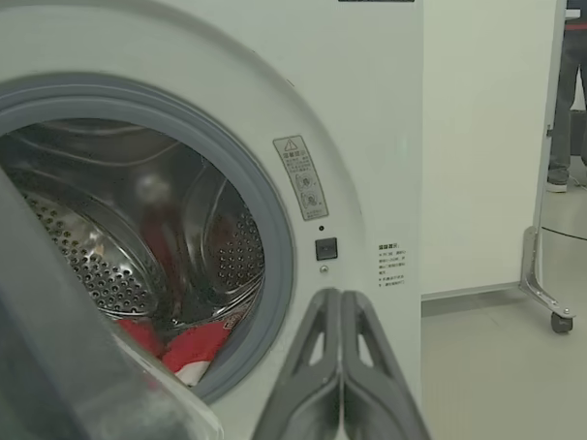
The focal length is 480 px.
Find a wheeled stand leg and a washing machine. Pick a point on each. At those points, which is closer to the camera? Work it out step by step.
Wheeled stand leg: pixel (530, 279), depth ≈ 129.9 cm
Washing machine: pixel (160, 32), depth ≈ 35.3 cm
Compare the depths: 35.3 < 129.9
Closer: washing machine
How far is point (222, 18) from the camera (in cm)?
34.8
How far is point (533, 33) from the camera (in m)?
1.019
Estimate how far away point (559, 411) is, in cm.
91.8
